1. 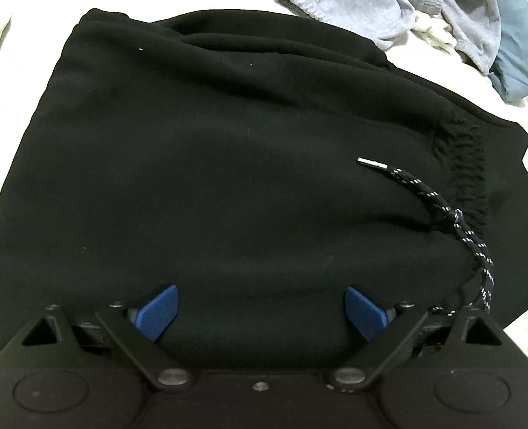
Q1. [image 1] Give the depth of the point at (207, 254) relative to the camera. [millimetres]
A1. 162 mm

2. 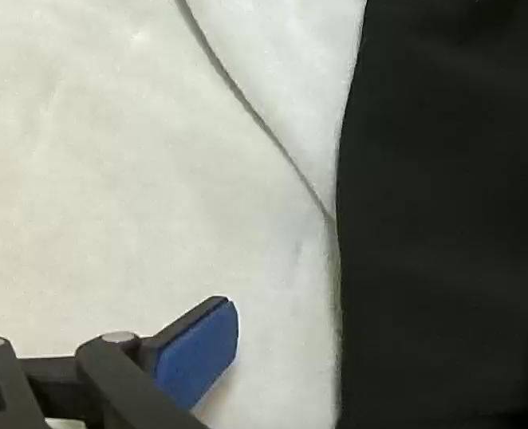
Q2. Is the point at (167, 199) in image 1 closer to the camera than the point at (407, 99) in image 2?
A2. Yes

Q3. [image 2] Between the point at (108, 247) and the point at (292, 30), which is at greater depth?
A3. The point at (292, 30)

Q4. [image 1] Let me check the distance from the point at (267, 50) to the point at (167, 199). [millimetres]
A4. 132 mm

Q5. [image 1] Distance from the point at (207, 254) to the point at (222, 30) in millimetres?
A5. 178 mm

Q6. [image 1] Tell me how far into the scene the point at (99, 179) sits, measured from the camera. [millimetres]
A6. 158 mm

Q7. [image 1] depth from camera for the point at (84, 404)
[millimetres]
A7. 46 mm

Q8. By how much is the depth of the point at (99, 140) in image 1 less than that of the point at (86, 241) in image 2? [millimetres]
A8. 35 mm

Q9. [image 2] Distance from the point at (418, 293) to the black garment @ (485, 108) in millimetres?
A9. 77 mm

